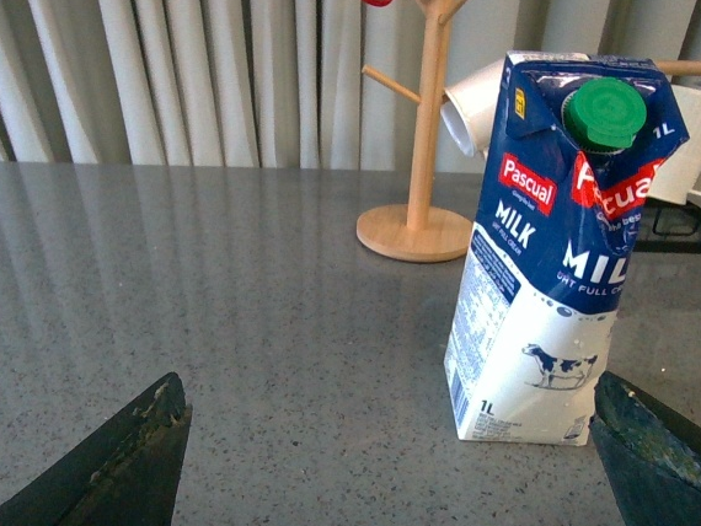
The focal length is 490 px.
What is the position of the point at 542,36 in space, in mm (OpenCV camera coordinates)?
(250, -295, 650)

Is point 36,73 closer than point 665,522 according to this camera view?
No

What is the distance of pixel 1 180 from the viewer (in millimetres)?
623

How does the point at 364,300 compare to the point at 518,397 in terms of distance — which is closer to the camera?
the point at 518,397

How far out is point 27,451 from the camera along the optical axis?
25.7 centimetres

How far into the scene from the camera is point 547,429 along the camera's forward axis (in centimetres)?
26.8

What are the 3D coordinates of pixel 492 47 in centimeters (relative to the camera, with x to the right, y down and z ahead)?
(18.0, -27.3, 63.1)

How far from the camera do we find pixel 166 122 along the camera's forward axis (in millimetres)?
681

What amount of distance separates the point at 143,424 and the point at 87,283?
38.7 cm

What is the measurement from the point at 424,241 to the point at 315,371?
0.678 feet

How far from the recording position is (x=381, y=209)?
0.554 m

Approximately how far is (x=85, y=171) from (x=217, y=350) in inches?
18.21

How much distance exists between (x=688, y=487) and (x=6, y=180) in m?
0.755

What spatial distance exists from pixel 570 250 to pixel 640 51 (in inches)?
22.69

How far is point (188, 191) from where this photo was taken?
62.2cm

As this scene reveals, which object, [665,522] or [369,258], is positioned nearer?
[665,522]

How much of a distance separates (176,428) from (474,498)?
207 millimetres

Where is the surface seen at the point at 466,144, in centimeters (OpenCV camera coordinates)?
(11.1, -11.3, 47.4)

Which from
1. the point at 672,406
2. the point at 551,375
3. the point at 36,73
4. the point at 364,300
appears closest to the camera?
the point at 551,375

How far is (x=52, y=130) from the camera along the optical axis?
0.701 metres

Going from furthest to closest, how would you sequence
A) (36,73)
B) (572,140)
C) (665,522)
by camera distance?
(36,73), (572,140), (665,522)

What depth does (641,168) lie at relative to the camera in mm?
199

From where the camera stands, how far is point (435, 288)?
43.6 cm
